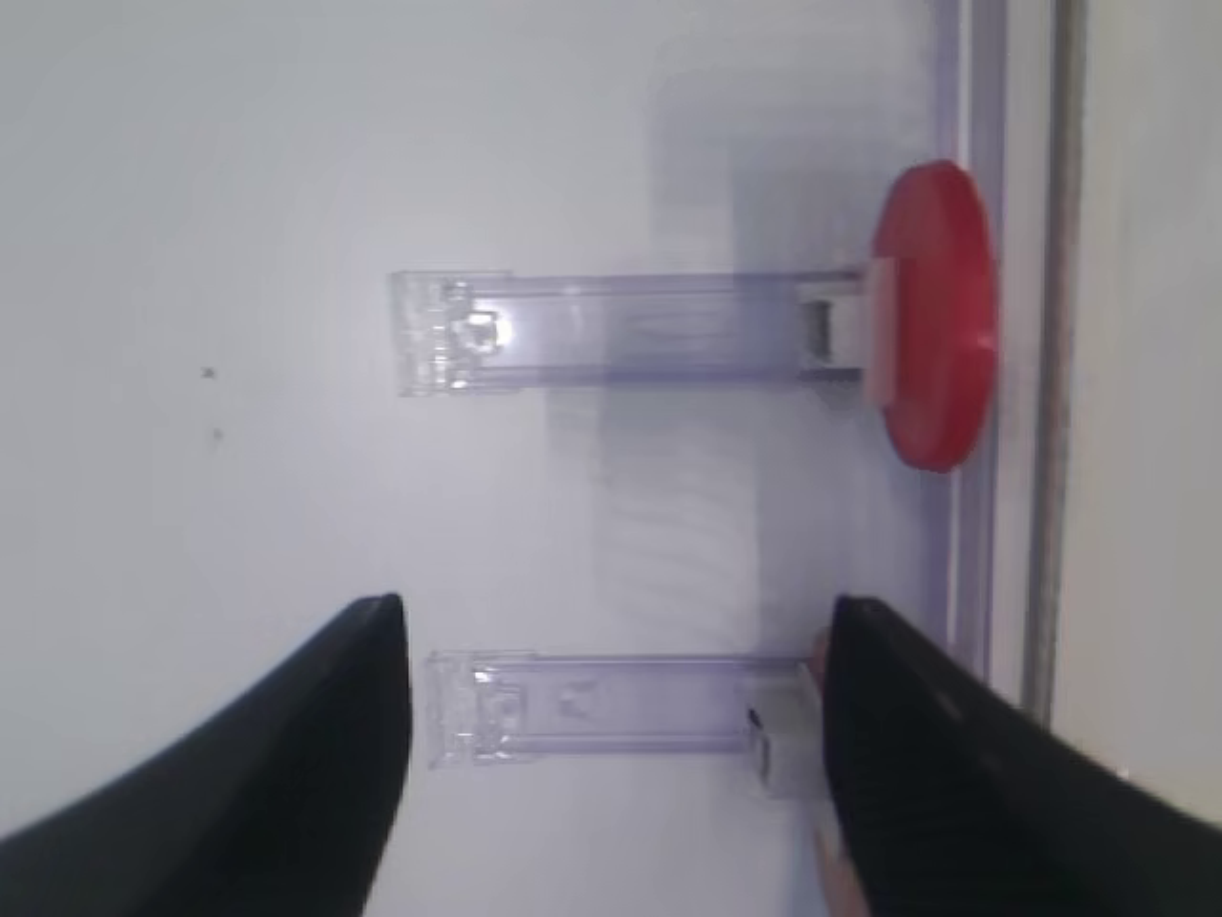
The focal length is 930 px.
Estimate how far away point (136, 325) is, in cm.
29.9
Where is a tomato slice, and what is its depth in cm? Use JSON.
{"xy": [936, 316], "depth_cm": 22.5}
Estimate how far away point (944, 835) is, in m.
0.083
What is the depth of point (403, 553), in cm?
31.1
